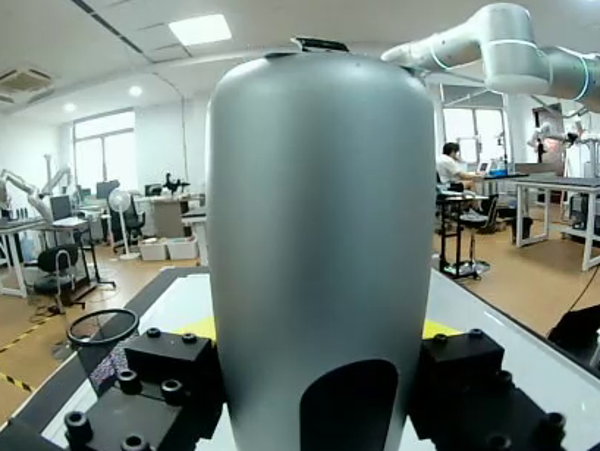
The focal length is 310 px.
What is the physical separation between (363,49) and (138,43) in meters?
2.90

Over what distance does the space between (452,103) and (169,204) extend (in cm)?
467.5

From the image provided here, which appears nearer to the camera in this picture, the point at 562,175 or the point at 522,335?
the point at 522,335

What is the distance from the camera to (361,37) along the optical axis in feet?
10.94

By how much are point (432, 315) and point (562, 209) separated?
16.784 feet

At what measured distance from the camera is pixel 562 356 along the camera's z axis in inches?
9.65

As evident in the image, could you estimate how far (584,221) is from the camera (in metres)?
2.39

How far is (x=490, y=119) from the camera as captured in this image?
174.24 inches

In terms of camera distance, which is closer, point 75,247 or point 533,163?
point 75,247

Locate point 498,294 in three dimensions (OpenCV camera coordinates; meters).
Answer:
(1.448, 0.542, 1.918)

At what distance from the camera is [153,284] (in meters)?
0.69

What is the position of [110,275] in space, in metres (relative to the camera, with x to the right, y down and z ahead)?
(-2.197, 0.616, 3.094)

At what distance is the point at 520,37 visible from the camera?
0.38 m

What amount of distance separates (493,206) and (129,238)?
15.356 feet

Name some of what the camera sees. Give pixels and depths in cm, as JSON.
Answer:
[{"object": "probe", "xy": [320, 298], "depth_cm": 6.2}]

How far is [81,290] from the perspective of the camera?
2482 millimetres

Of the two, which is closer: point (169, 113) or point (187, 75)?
point (187, 75)

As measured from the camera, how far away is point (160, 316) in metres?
0.50
